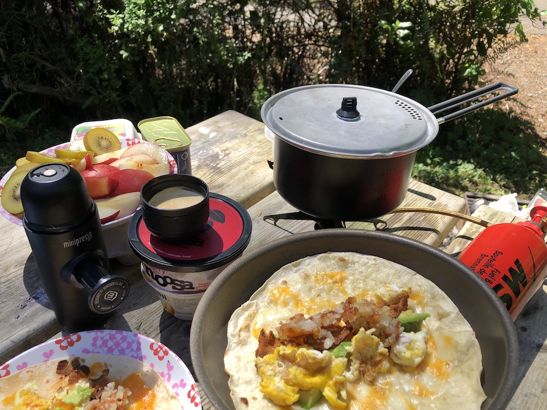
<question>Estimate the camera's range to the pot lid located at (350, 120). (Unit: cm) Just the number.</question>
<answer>67.0</answer>
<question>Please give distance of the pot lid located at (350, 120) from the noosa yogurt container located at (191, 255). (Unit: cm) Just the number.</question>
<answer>22.9</answer>
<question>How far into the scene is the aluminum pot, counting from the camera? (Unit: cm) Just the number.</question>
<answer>63.3</answer>
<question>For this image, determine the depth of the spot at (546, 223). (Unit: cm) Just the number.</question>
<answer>64.2</answer>
